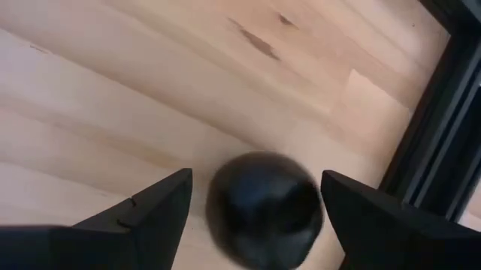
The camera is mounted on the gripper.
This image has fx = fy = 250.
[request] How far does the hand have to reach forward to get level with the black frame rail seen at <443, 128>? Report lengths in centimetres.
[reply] 7.8 centimetres along the approach axis.
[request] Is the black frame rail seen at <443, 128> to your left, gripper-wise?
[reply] No.
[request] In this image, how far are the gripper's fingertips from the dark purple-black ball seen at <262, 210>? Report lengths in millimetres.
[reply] The gap is 14 millimetres.
